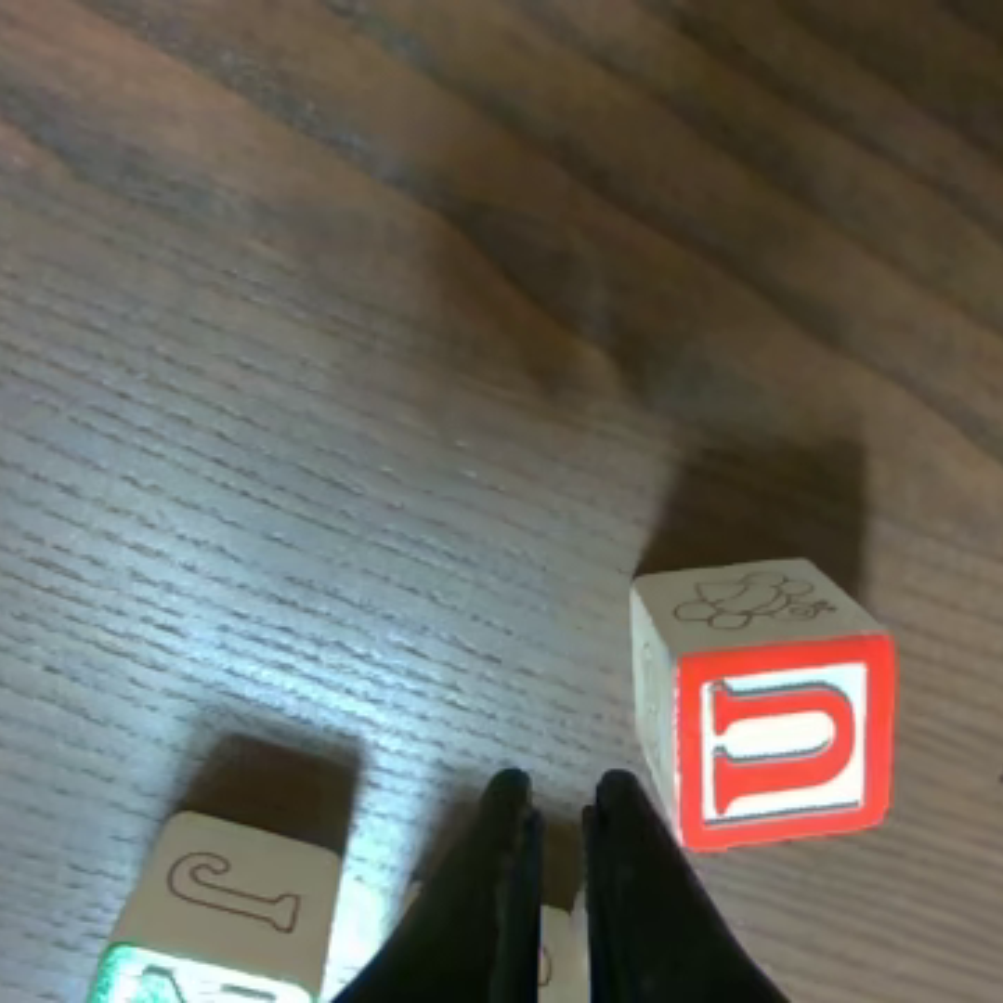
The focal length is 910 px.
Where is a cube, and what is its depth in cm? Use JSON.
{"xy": [762, 650], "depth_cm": 11.8}
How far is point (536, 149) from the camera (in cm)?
12.6
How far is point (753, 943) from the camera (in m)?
0.167
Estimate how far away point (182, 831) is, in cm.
14.2
